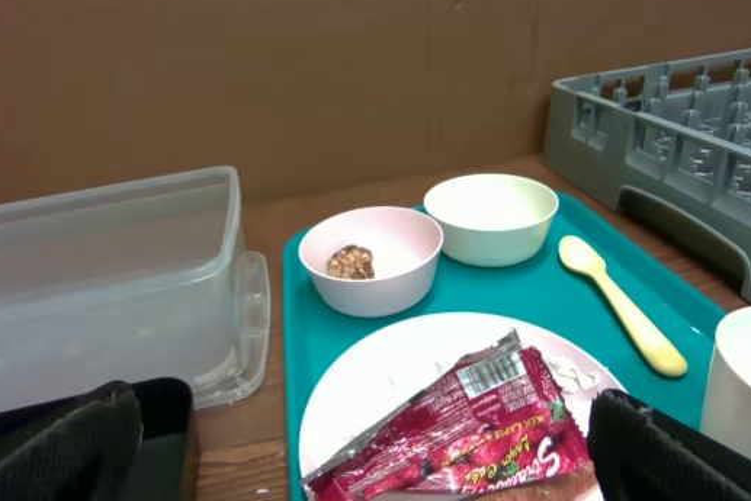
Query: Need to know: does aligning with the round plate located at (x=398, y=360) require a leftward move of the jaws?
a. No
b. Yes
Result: a. No
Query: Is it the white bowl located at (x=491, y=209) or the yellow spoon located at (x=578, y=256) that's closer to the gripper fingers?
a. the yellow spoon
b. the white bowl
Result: a. the yellow spoon
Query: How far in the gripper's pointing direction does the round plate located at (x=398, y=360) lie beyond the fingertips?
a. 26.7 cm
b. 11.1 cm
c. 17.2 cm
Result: c. 17.2 cm
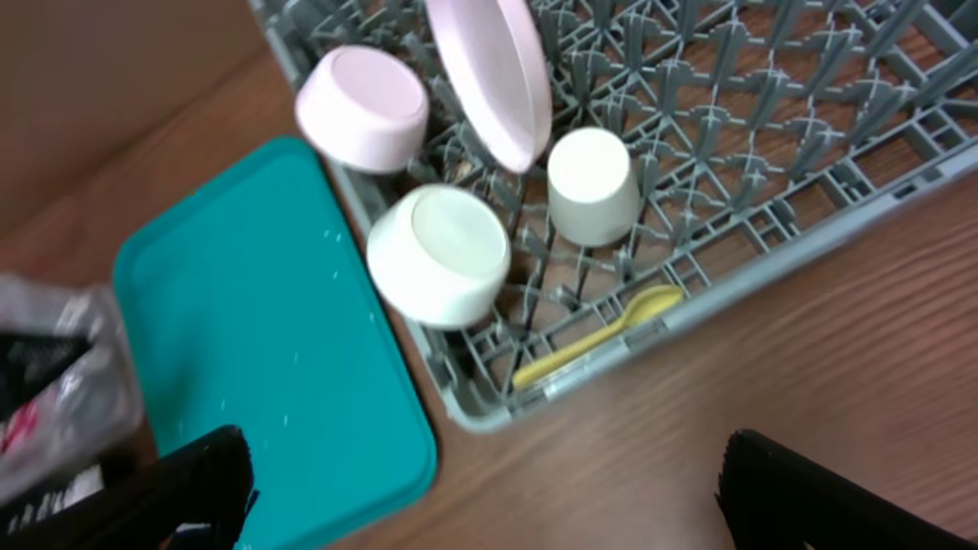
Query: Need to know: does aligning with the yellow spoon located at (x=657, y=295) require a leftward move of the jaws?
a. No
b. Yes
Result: a. No
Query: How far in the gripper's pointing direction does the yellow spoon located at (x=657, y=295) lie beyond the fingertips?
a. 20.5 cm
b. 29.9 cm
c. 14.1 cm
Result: b. 29.9 cm
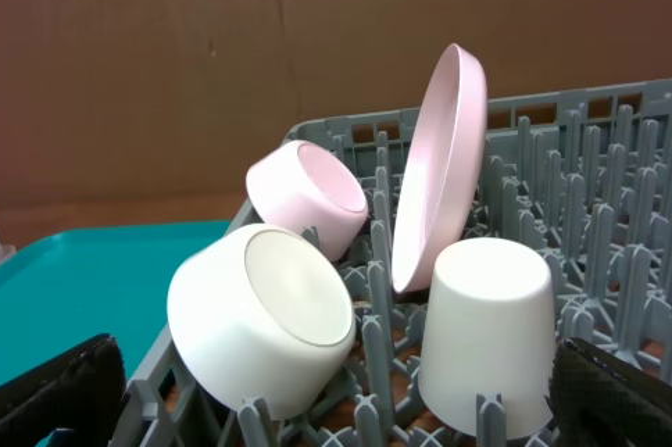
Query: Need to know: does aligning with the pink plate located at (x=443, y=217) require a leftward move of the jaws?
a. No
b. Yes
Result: a. No
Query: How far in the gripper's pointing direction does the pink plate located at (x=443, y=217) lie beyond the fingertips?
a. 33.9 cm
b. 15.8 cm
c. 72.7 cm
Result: b. 15.8 cm
